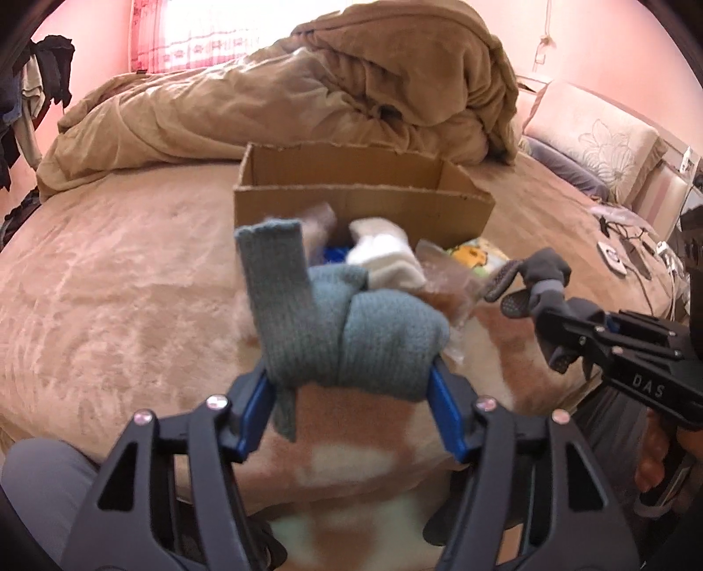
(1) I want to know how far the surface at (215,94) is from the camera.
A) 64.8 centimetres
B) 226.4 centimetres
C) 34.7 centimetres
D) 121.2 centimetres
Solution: C) 34.7 centimetres
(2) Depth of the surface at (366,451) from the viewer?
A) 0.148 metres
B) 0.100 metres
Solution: A) 0.148 metres
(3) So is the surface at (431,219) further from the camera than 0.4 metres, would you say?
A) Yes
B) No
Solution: B) No
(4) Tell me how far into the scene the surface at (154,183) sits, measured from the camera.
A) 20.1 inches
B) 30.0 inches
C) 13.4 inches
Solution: C) 13.4 inches
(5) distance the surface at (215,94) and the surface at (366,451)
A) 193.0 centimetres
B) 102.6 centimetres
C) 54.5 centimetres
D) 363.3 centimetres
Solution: C) 54.5 centimetres
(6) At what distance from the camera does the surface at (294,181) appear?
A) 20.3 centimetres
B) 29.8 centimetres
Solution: B) 29.8 centimetres
